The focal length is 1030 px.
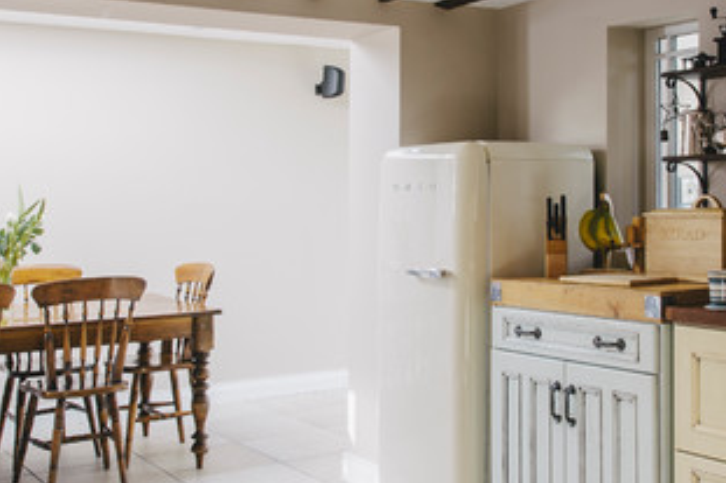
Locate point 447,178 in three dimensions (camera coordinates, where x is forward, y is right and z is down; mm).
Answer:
(4118, 339, -255)

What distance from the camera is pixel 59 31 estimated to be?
6451mm

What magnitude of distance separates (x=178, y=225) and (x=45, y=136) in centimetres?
103

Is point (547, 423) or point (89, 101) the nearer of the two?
point (547, 423)

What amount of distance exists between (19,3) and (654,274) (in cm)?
290

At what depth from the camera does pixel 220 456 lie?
563 centimetres

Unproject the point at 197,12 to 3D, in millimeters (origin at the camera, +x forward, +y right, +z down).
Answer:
(4697, -758, -1050)

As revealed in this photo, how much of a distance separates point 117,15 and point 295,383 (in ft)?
11.0

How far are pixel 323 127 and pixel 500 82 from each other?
8.00ft

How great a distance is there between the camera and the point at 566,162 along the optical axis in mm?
4297

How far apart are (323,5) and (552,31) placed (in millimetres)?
1088

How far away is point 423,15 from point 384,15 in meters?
0.21

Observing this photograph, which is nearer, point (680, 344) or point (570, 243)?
point (680, 344)

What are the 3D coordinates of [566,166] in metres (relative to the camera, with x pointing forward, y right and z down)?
(4.29, 0.86, -0.32)

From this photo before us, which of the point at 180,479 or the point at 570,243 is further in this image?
the point at 180,479

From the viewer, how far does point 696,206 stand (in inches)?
157

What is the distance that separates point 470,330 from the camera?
13.4 ft

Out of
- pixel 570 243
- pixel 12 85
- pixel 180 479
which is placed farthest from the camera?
pixel 12 85

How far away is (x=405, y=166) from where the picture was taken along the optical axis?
14.3 ft

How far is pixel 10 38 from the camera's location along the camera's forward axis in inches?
248

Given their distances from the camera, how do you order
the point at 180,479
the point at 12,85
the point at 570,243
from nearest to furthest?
1. the point at 570,243
2. the point at 180,479
3. the point at 12,85

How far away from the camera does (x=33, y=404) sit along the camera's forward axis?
5.14 m

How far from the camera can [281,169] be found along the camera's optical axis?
23.7ft
